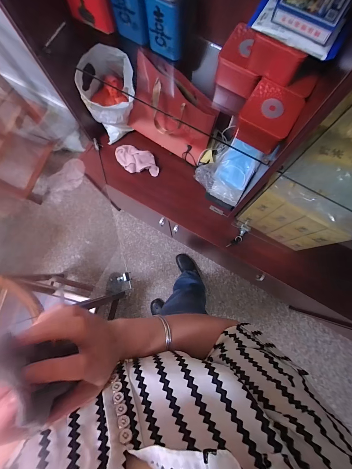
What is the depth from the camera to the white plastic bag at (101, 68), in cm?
70.6
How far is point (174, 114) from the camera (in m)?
0.636
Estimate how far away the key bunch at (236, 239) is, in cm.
74.9
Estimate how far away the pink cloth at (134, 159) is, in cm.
80.5
